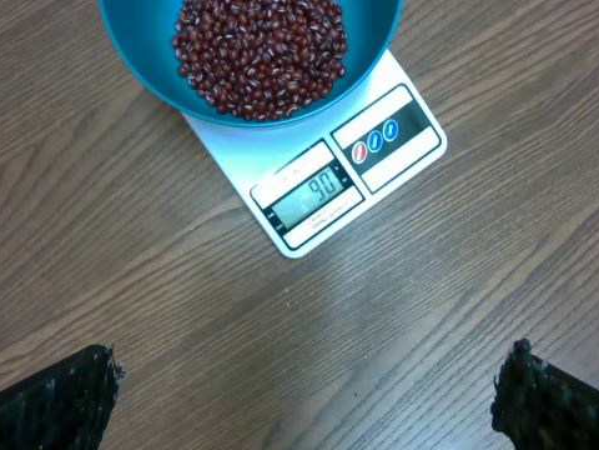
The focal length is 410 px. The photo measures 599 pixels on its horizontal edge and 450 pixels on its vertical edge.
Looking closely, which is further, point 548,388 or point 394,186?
point 394,186

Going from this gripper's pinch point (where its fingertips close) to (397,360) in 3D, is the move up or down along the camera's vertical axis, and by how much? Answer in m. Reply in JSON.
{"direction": "down", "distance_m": 0.072}

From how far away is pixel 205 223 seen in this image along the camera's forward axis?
31.9 cm

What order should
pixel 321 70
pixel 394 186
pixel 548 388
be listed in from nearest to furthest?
pixel 548 388 → pixel 321 70 → pixel 394 186

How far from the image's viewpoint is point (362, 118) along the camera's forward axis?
0.981 ft

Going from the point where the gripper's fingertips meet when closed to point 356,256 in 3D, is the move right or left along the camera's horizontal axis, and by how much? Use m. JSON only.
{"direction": "right", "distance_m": 0.042}

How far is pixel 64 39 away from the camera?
0.33 metres

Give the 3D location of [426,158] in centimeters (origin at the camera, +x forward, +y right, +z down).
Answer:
(30.4, 9.6, -5.0)

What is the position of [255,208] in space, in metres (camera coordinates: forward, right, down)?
(0.299, -0.032, -0.012)

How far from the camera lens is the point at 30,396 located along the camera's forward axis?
71 mm

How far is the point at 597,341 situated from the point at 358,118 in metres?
0.26

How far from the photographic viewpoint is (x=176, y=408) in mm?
314

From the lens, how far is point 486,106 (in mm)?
319

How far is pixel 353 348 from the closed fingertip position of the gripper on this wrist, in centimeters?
23.0

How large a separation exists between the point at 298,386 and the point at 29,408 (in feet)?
0.87

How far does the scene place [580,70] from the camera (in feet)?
1.05

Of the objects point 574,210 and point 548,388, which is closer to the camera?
point 548,388

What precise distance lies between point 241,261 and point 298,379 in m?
0.10

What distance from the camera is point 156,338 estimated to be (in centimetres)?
31.6

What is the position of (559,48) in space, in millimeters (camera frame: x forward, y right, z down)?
(320, 212, -144)

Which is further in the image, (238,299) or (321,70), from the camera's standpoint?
(238,299)

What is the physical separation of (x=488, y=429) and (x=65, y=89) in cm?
42.7

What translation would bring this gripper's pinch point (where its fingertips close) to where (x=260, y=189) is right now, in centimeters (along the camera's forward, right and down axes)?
(20.4, -3.1, -6.0)

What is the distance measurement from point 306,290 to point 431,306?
9.9 cm

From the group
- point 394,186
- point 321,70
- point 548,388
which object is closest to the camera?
point 548,388

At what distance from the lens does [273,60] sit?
0.27 metres

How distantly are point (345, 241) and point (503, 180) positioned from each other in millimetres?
136
